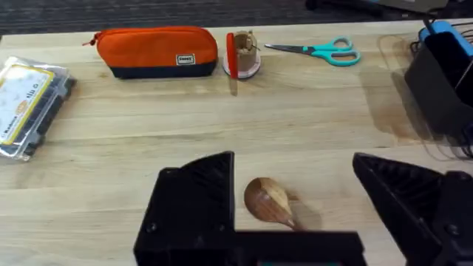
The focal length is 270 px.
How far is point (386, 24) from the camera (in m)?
0.638
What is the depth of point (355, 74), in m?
0.581
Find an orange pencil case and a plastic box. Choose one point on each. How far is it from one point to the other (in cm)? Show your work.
Orange pencil case: at (157, 51), depth ≈ 51.7 cm
Plastic box: at (29, 96), depth ≈ 51.0 cm
Difference in the image plane ≈ 25.7 cm
Depth difference = 51.7 − 51.0 = 0.7 cm
Straight-line distance = √(difference in the image plane² + depth difference²) = √(25.7² + 0.7²) = 25.7 cm
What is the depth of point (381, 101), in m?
0.555
